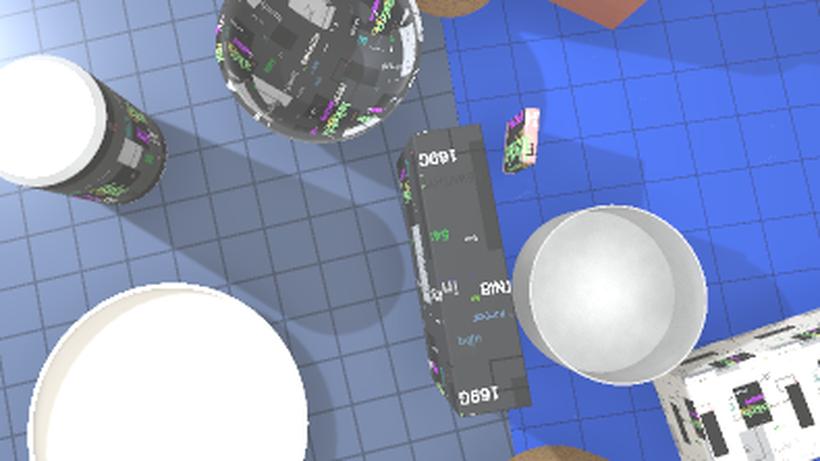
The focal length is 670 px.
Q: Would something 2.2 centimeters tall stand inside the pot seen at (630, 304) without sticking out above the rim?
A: yep
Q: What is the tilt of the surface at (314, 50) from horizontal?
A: 0 deg
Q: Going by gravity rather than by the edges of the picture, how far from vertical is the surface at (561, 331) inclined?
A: 90 deg
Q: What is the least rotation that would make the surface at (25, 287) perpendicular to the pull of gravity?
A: 0 deg
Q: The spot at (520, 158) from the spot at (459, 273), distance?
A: 10.3 centimeters
